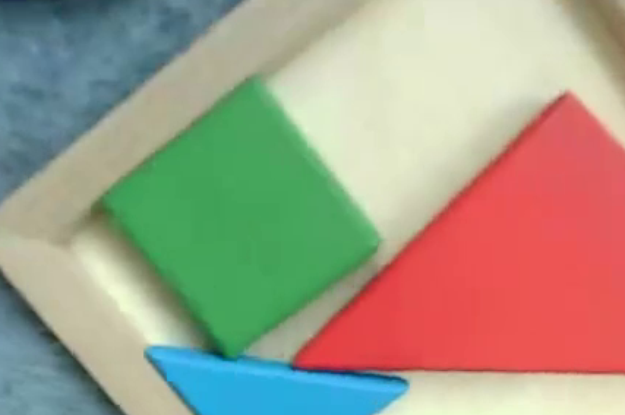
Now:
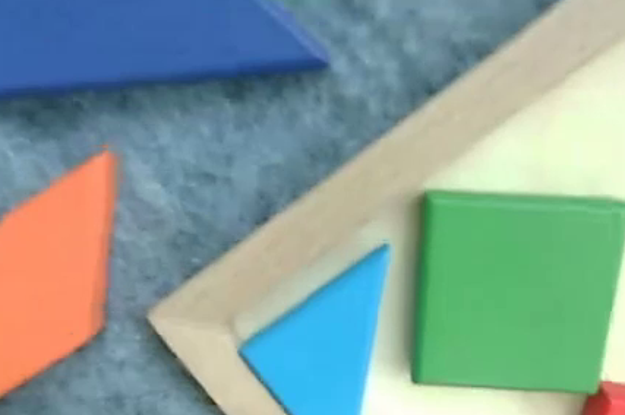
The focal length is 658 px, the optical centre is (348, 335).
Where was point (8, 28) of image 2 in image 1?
out of view
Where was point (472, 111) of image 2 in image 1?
[286, 12]
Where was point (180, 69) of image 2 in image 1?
out of view
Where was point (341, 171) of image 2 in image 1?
[162, 72]
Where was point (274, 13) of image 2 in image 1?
out of view
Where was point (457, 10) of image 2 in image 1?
out of view
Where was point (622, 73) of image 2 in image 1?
out of view
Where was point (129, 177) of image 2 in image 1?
out of view
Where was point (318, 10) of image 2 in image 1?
out of view
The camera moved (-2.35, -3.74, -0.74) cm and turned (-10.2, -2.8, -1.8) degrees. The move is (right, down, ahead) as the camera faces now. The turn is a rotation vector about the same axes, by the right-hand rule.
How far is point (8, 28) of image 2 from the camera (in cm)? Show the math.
In image 1: out of view, so can't triangulate
Depth by eye ≈ 10.3 cm
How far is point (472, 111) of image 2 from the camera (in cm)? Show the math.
In image 1: (286, 12)
Lens distortion: small
Corrected for the turn = (286, 12) rotated by (10.2, 2.8, 1.8) degrees = (326, -149)
Shift in y = -149 − 111 = -260 px
Pixels from centre = -149 − 335 = -484 px
Depth = (focal length × move down − pixels from centre × move ahead) / shift = (658 × (-3.74) − (-484) × (-0.74)) / (-260) = (-2460.92 − 358.16) / (-260) = -2819.08 / (-260) = 10.8 cm
